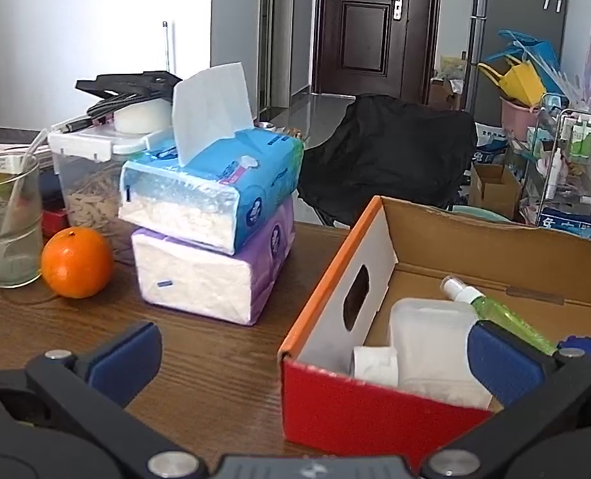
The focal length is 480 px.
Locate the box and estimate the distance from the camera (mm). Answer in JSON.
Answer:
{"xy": [319, 395], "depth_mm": 237}

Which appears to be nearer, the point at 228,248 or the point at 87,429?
the point at 87,429

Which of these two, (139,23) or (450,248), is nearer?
(450,248)

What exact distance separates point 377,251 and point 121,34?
8.933 feet

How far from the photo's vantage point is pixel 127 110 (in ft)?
1.296

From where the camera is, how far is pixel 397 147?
5.194 feet

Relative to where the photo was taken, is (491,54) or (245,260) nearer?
(245,260)

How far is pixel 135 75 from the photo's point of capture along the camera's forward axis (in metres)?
0.387

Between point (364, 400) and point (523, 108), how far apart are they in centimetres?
235.4

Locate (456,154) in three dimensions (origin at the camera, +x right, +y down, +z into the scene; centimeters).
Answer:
(51.5, -27.0, 146.7)

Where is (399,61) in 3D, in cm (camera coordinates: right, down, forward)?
(96.9, -167.3, 423.4)

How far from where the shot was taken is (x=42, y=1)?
2.591 meters

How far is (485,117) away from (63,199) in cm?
270.4

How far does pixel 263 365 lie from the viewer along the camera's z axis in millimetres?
332

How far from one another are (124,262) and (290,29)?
144.24 inches

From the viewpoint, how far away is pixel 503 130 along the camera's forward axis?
2.495 m

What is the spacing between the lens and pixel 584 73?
1932mm

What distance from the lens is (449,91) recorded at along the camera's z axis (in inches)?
145.95
